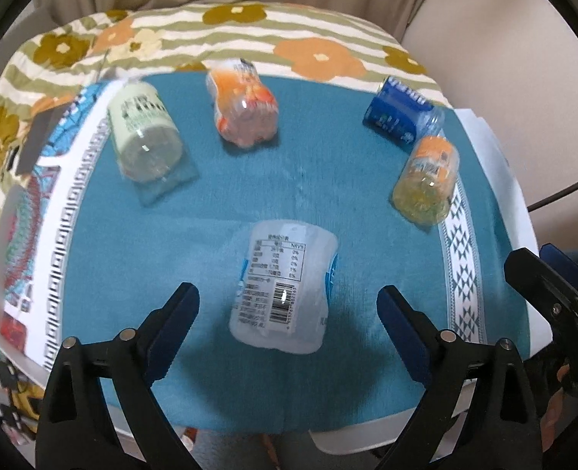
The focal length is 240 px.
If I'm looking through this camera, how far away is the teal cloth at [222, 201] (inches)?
Around 7.8 in
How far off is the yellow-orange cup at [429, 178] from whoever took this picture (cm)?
Around 17.5 cm
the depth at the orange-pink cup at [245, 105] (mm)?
Around 171 mm
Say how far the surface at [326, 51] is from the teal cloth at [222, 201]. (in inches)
Around 27.9 in
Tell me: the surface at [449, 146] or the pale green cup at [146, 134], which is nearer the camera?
The pale green cup at [146, 134]
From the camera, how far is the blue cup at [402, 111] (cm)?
Around 21.0 cm
